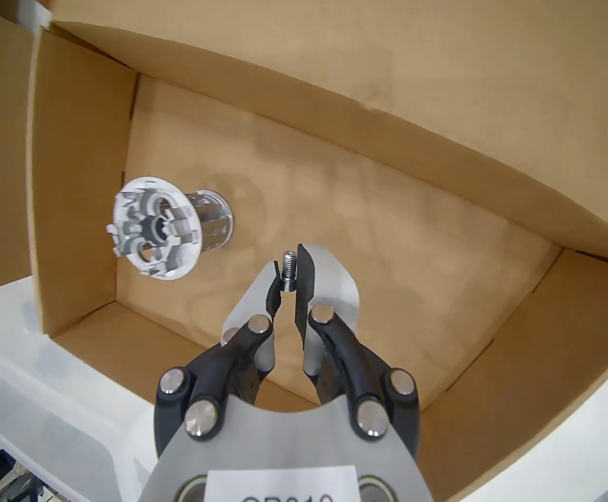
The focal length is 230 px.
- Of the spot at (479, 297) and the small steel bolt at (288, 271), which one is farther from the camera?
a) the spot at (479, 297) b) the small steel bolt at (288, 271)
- a)
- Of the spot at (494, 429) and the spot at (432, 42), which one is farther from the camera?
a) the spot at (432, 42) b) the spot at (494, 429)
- b)
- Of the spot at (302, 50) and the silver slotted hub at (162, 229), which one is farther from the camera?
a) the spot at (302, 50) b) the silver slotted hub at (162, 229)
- b)
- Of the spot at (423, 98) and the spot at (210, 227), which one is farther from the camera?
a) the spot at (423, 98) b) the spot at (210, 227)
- b)
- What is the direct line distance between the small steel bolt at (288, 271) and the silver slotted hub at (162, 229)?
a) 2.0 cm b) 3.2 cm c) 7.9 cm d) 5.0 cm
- c)
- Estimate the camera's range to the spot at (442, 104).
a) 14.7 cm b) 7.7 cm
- b)
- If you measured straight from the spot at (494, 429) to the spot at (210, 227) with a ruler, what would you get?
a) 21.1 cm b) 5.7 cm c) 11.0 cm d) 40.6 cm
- a)
